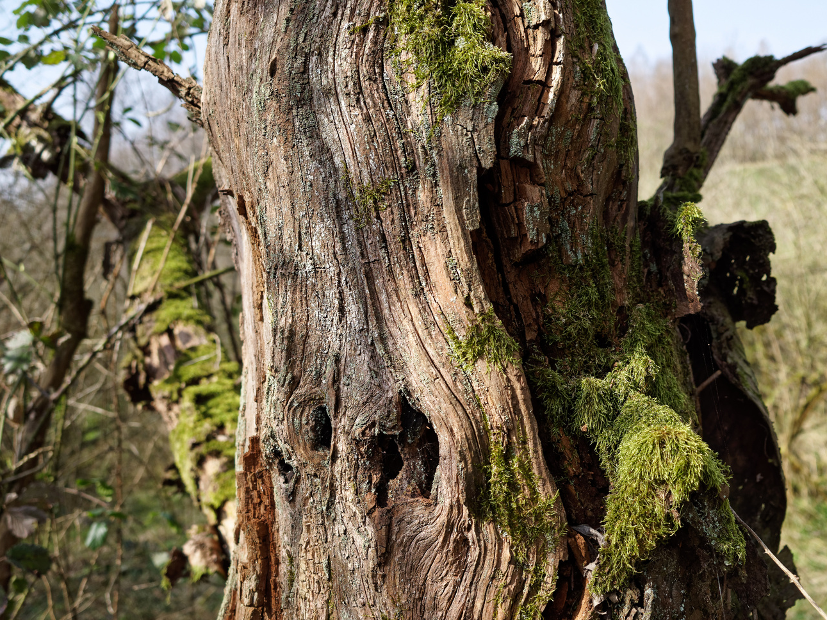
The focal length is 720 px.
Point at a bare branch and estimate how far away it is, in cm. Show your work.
Location: (157, 70)
Edges: (95, 26), (201, 106)
Apparent size = sqrt((201 - 95)**2 + (106 - 26)**2) = 133 px
Actual size ~ 14.8 cm
Distance from the camera = focal length * actual size / apparent size = 720 * 14.8 / 133 = 80.1 cm
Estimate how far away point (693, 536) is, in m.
0.675
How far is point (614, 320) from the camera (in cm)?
75.2
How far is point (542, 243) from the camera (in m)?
0.698
